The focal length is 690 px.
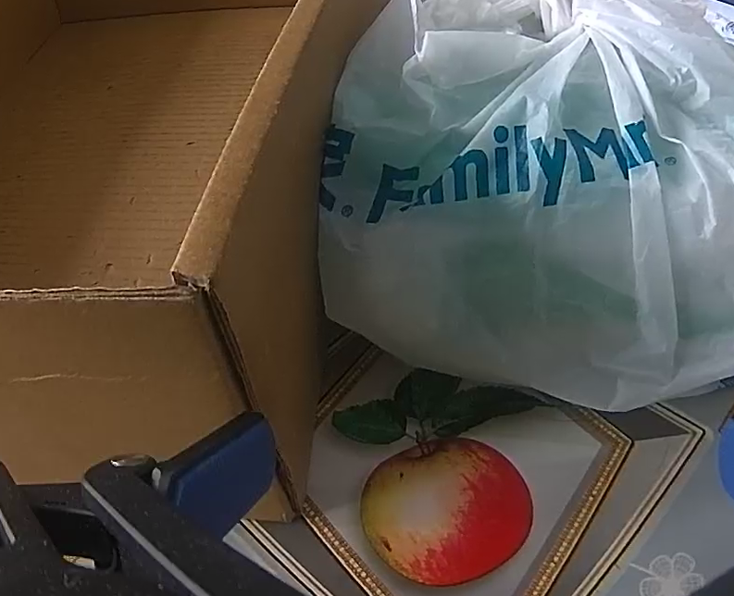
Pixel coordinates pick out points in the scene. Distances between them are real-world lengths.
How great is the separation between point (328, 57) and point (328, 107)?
0.72 inches

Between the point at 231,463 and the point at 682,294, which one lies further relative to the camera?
the point at 682,294

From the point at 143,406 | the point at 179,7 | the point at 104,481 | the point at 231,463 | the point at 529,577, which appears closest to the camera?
the point at 104,481

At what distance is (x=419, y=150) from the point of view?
0.239 m

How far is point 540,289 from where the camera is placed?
23.4 cm

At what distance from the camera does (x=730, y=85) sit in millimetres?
242

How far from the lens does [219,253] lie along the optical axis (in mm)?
148

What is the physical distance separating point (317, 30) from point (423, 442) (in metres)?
0.153

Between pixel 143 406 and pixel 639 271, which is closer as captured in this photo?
pixel 143 406

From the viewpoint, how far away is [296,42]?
0.690ft

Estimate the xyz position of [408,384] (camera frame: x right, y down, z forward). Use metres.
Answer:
(0.016, 0.035, 0.278)

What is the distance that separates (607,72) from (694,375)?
4.75 inches

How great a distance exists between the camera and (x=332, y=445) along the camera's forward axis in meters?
0.263

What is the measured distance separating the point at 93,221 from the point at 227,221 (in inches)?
9.19

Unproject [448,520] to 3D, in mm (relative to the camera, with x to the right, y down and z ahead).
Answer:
(27, 79, 237)

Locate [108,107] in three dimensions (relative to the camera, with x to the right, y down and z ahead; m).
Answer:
(-0.174, -0.120, 0.426)

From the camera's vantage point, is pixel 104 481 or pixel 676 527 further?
pixel 676 527

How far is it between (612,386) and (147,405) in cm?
15.9

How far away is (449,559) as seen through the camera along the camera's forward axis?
0.751 feet

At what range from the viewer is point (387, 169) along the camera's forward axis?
24.2 cm

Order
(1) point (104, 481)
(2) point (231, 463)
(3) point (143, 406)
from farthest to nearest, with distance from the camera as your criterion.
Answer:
1. (3) point (143, 406)
2. (2) point (231, 463)
3. (1) point (104, 481)

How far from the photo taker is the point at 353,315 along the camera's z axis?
0.249 meters

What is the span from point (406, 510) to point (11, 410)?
0.453ft
